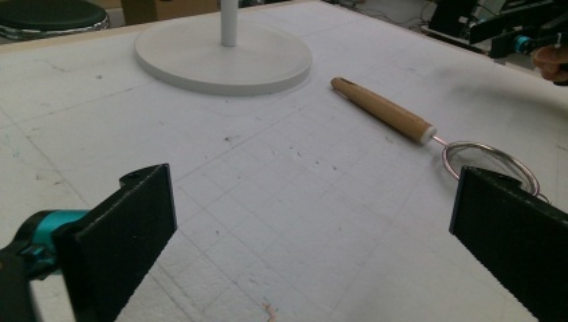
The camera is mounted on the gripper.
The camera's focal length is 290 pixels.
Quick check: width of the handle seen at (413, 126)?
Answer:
~0.8 inches.
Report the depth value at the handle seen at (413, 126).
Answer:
~10.5 inches.
